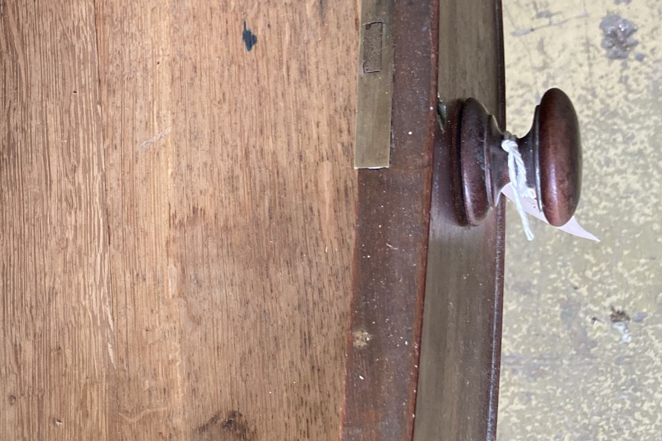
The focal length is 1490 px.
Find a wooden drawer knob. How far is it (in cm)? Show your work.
Position in the image: (533, 153)
Endpoints: (455, 168), (579, 150)
Size in the image = sqrt((579 - 455)^2 + (168 - 150)^2) = 125 px
True size: about 4.5 cm
Distance = focal length * true size / size in the image = 1490 * 4.5 / 125 = 53.6 cm
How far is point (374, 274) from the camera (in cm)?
50.7
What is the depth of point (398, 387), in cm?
50.0
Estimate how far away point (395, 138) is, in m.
0.510
